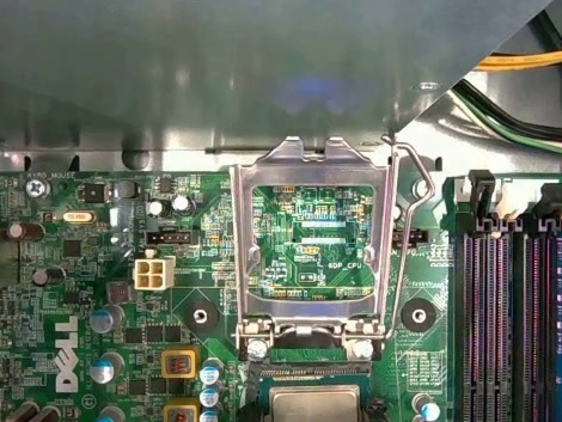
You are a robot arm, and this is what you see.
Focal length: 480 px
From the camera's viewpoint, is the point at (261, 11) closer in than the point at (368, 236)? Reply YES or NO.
YES
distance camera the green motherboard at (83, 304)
Roughly 6.4 inches.
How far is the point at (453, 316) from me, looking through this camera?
It's 6.4 inches away.
